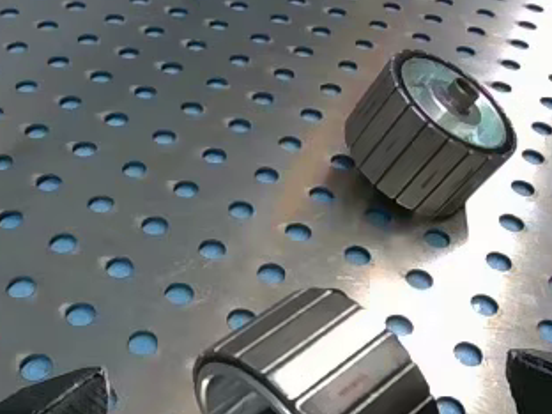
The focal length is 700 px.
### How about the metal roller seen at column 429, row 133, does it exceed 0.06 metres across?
nope

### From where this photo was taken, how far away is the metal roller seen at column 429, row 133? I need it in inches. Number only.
6.0

